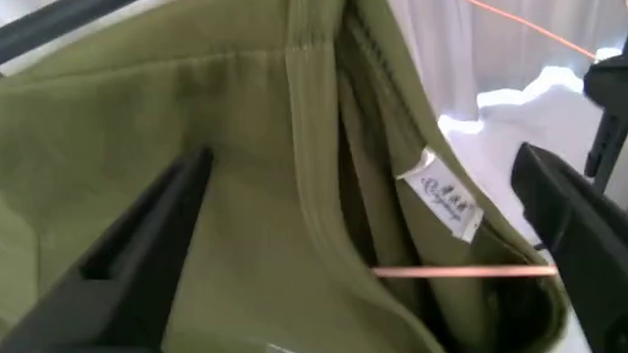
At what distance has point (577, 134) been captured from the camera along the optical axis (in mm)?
1360

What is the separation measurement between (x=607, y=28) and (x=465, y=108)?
55.4 cm

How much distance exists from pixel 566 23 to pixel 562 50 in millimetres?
112

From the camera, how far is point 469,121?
1489 mm

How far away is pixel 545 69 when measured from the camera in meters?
1.425

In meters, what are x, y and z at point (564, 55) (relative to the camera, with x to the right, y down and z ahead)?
(0.905, -0.437, 1.391)

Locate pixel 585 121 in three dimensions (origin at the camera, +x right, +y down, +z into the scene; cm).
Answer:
(96.8, -19.5, 137.7)

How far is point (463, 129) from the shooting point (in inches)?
59.66

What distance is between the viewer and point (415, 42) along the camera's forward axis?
1167 millimetres

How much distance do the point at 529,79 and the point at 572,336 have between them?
891mm

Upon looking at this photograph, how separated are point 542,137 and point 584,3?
453 mm

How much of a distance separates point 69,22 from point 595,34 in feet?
5.243

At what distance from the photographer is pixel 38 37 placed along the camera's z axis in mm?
330

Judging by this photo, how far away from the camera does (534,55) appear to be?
1350 mm

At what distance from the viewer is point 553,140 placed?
1.374m

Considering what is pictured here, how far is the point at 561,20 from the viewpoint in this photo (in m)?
1.271

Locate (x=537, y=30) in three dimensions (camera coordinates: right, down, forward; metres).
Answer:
(0.734, -0.481, 1.266)
